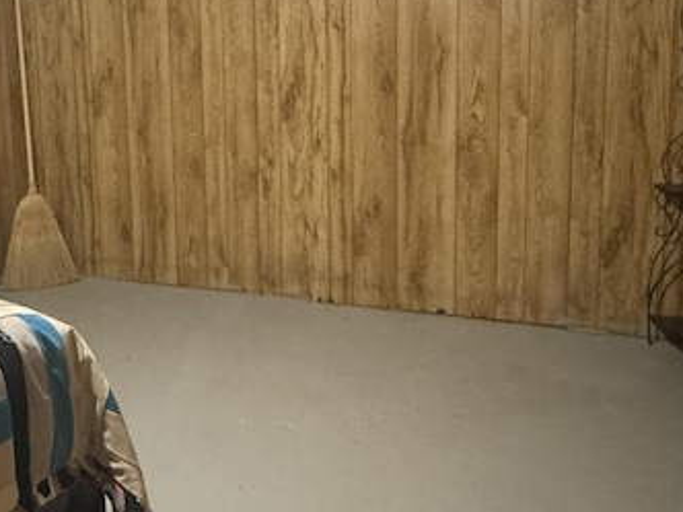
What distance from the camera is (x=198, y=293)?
146 inches

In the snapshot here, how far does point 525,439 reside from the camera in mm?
2426

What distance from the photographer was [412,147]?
331 centimetres

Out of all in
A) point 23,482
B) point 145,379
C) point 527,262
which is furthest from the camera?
point 527,262

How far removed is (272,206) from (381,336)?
2.54 feet

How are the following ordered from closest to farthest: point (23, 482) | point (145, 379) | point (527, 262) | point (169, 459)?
point (23, 482) < point (169, 459) < point (145, 379) < point (527, 262)

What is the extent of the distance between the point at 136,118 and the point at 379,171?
1.15 meters

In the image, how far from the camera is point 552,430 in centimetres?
248

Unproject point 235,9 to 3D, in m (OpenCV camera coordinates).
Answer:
(-0.45, -1.04, 3.40)

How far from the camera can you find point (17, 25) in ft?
12.0

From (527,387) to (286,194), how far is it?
1.31 m

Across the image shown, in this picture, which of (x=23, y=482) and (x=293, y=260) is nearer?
(x=23, y=482)

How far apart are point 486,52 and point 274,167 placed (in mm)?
990

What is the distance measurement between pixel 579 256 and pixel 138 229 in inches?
75.3

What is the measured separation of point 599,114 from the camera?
3.07 m

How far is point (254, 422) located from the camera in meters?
2.47

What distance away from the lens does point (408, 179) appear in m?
3.35

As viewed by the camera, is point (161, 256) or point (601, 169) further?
point (161, 256)

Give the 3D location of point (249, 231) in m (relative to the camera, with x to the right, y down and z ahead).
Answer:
(-0.41, -0.11, 3.63)

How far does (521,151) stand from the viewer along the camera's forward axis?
10.4ft

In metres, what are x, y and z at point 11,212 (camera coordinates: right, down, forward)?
(-1.59, -0.20, 3.83)

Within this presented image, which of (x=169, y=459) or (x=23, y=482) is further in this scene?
(x=169, y=459)

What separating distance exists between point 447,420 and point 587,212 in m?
1.08
